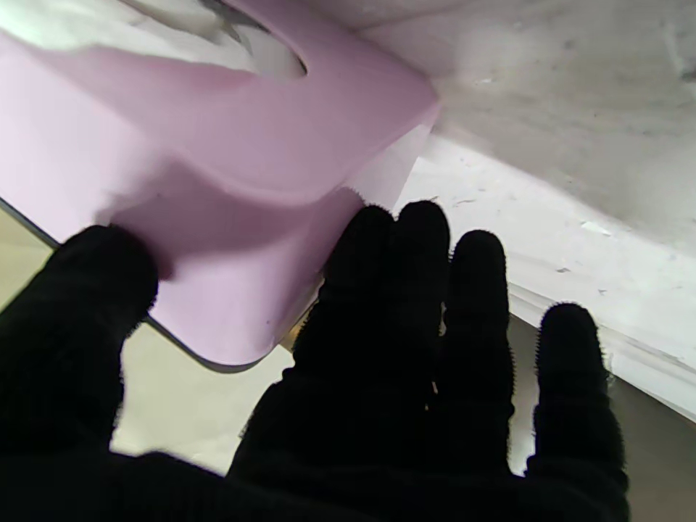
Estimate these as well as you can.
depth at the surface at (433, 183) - 9.4 inches
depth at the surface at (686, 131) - 4.0 inches
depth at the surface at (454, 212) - 10.3 inches
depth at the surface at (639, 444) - 14.2 inches
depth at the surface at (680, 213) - 5.1 inches
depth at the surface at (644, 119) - 4.2 inches
